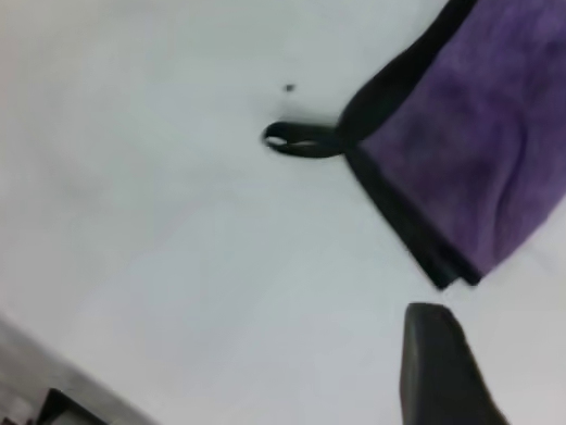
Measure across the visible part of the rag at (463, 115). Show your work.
Actual size ≈ 9.4 cm
Edges: (401, 54), (555, 205)
Size in the image = √((555 − 401)² + (205 − 54)²) = 216 px
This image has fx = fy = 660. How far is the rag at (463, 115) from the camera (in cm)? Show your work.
Depth = focal length × actual size / size in the image = 660 × 9.4 / 216 = 28.7 cm
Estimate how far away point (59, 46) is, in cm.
36.6
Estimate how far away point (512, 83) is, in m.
0.27
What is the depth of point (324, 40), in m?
0.32
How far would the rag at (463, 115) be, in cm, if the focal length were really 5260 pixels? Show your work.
Depth = focal length × actual size / size in the image = 5260 × 9.4 / 216 = 228.9 cm
